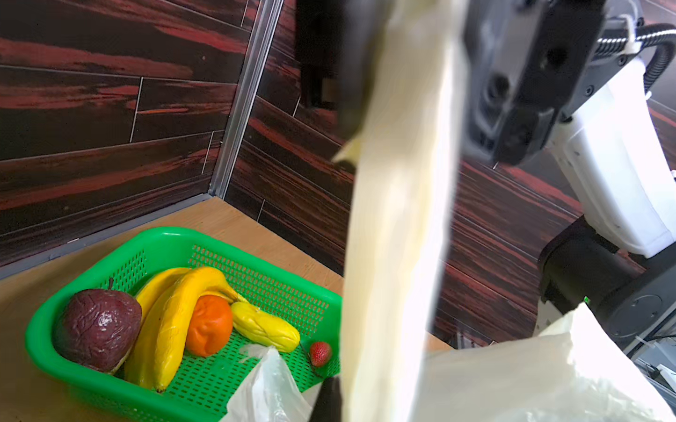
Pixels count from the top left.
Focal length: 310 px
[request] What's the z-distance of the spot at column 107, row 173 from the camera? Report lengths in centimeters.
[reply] 53.8
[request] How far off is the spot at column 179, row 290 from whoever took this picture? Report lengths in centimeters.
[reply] 40.1
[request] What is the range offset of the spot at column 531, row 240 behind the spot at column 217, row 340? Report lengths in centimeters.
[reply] 22.7
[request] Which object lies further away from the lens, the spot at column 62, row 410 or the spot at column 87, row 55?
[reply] spot at column 87, row 55
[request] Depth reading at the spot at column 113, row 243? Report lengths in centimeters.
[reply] 56.2
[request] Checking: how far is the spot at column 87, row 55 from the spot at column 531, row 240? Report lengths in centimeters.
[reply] 81.7
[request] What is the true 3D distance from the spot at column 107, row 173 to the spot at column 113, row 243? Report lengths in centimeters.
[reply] 11.5
